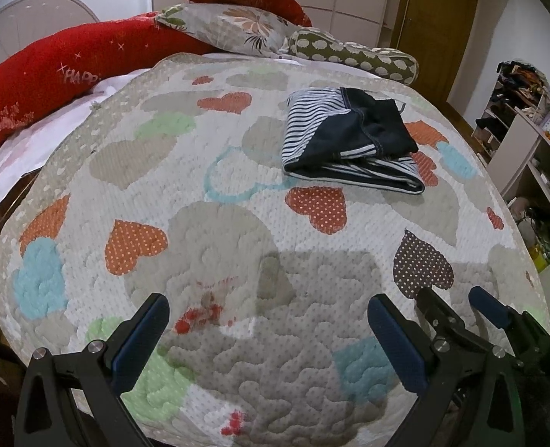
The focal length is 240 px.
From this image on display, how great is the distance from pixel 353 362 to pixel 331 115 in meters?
0.240

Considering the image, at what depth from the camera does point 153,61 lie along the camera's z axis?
1.631 ft

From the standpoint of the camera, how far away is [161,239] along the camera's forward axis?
0.591ft

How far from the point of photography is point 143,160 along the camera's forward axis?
0.797 ft

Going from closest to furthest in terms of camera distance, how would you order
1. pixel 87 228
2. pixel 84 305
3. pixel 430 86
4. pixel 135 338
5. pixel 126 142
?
pixel 135 338 → pixel 84 305 → pixel 87 228 → pixel 126 142 → pixel 430 86

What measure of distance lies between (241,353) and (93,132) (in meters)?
0.394

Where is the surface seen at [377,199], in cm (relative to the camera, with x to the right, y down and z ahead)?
(10.9, -2.6, 23.3)

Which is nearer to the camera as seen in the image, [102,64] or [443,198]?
[443,198]

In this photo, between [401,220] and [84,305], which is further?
[401,220]

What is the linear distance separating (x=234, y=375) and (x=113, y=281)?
117mm

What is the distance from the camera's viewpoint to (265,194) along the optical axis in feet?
0.723

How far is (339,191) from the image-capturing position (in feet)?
0.762

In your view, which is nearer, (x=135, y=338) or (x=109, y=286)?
(x=135, y=338)

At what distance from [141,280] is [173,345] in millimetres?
56

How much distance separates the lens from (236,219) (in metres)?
0.200

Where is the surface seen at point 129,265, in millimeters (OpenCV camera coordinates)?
(-116, 34, 160)

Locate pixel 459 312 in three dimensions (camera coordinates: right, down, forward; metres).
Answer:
(0.169, 0.080, 0.154)

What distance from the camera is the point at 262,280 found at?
169 millimetres

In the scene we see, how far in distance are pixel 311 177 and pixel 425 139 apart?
0.268 m

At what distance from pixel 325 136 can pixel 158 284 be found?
20.4cm

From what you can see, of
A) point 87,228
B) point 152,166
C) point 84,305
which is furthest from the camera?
point 152,166

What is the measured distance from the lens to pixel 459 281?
0.175 meters

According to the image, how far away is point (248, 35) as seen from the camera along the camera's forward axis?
515 mm
